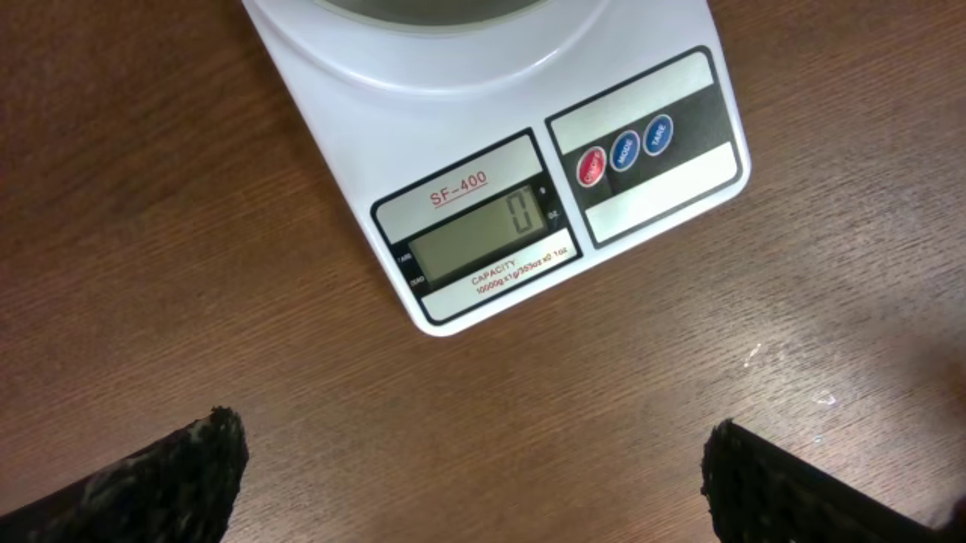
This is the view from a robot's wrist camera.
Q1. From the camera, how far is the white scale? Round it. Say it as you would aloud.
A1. eighteen centimetres

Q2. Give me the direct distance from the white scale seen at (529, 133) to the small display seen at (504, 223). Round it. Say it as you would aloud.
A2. four centimetres

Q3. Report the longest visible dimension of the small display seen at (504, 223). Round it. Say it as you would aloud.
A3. five centimetres

